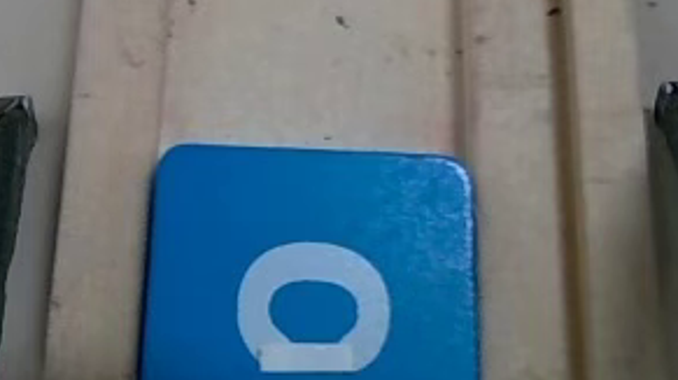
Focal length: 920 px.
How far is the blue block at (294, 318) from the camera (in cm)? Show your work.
Real size ≈ 3.2 cm
Endpoints: (146, 312), (476, 326)
Size in the image = √((476 − 146)² + (326 − 312)²) = 330 px
Distance = focal length × real size ÷ size in the image = 920 × 3.2 ÷ 330 = 8.9 cm
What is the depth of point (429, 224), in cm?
9.2
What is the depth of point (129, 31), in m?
0.108
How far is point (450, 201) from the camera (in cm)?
9.2
